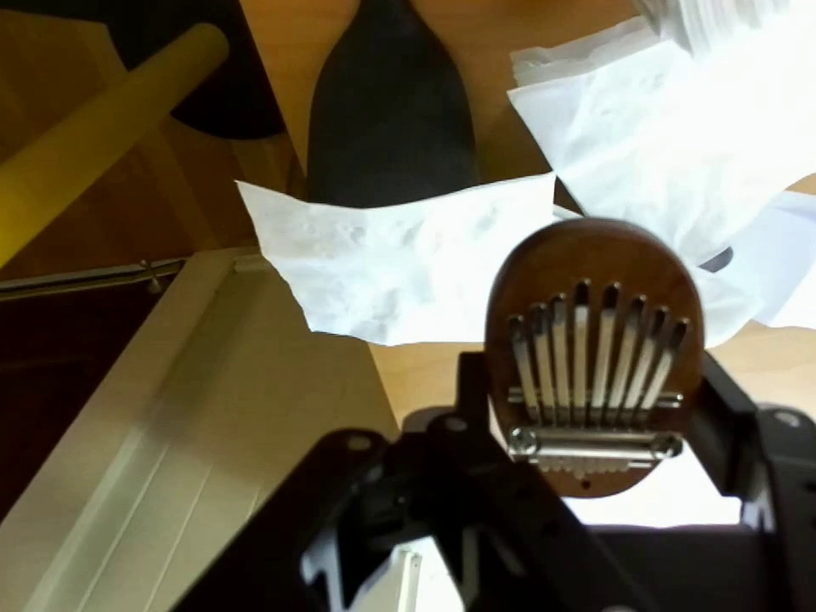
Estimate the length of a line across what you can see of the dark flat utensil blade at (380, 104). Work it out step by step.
True span ~ 8.0 cm
Opposite edges: (311, 104), (468, 104)
Span in the image = 468 - 311 = 157 px
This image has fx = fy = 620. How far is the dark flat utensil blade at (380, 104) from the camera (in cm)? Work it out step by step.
Distance from the camera = focal length * true span / span in the image = 620 * 8.0 / 157 = 31.6 cm
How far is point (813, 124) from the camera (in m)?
0.298
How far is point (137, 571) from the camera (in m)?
0.673
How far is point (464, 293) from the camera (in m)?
0.379
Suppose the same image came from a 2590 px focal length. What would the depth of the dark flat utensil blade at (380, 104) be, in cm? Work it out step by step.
Distance from the camera = focal length * true span / span in the image = 2590 * 8.0 / 157 = 132.0 cm
